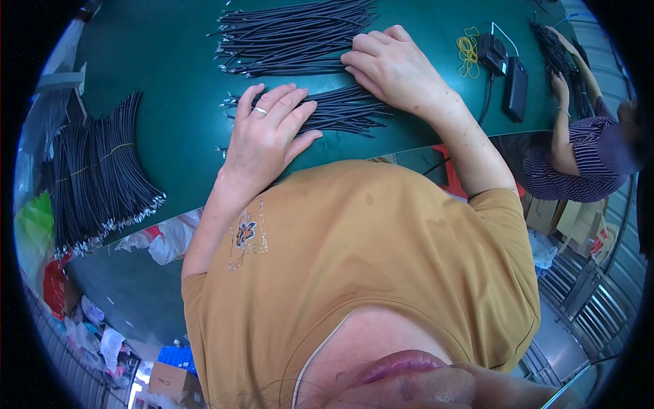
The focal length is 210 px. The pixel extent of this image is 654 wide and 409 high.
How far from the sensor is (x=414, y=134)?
31.0cm

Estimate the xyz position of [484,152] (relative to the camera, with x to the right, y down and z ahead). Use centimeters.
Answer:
(21.5, -7.8, 23.7)

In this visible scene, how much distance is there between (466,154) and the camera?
246 millimetres

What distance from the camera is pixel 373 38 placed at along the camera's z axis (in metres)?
0.19

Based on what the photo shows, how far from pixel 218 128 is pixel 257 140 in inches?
3.87

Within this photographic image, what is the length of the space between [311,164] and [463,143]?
8.57 inches

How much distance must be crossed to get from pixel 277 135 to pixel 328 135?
9.2 centimetres

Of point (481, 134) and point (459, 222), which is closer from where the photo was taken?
point (459, 222)

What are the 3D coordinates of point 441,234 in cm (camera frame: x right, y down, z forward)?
(10.3, 2.7, 18.3)

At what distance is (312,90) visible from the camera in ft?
0.86

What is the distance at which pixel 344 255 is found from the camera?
0.586 ft

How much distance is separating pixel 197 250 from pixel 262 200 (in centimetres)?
15.6

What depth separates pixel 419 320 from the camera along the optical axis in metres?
0.13

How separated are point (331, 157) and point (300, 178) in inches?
2.49

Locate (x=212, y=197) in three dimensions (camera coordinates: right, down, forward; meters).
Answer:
(-0.170, -0.013, 0.255)

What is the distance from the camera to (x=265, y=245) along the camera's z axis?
19.8 cm

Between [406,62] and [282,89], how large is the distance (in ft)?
0.51

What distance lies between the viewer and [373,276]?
16.3 centimetres

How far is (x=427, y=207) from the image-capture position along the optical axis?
8.24 inches

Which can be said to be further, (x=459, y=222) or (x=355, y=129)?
(x=355, y=129)
